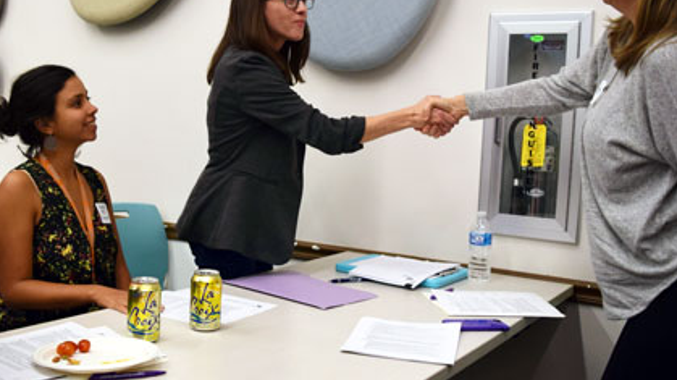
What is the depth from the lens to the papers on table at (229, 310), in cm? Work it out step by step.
Edges: (162, 301), (275, 306)
Actual size parallel to the image plane ≈ 26.0 cm
Apparent size = √((275 - 162)² + (306 - 301)²) = 113 px
Focal length ≈ 670 px
Depth = focal length · actual size / apparent size = 670 · 26.0 / 113 = 154.2 cm
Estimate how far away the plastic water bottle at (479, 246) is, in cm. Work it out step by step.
Edges: (481, 211), (478, 281)
Actual size parallel to the image plane ≈ 21.0 cm
Apparent size = √((481 - 478)² + (281 - 211)²) = 70 px
Depth = focal length · actual size / apparent size = 670 · 21.0 / 70 = 201.0 cm
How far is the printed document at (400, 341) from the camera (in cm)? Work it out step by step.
Edges: (346, 338), (458, 345)
Actual size parallel to the image plane ≈ 22.5 cm
Apparent size = √((458 - 346)² + (345 - 338)²) = 112 px
Depth = focal length · actual size / apparent size = 670 · 22.5 / 112 = 134.6 cm
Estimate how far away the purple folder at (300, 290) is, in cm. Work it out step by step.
Edges: (225, 282), (375, 296)
Actual size parallel to the image plane ≈ 38.9 cm
Apparent size = √((375 - 225)² + (296 - 282)²) = 151 px
Depth = focal length · actual size / apparent size = 670 · 38.9 / 151 = 172.6 cm
